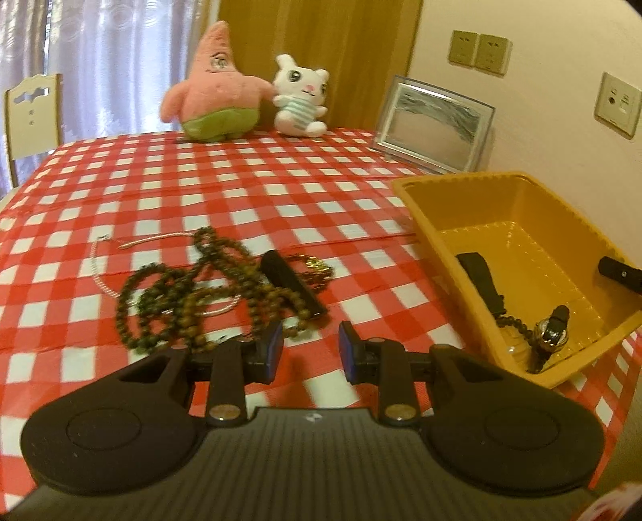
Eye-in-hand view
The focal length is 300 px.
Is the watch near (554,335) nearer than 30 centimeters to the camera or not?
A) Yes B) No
A
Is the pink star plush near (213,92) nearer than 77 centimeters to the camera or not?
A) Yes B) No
A
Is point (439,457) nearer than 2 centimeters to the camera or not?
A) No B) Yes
A
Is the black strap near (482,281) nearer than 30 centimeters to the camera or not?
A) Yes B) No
A
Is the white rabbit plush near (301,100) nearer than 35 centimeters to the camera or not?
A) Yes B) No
B
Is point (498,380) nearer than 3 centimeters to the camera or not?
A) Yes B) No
B
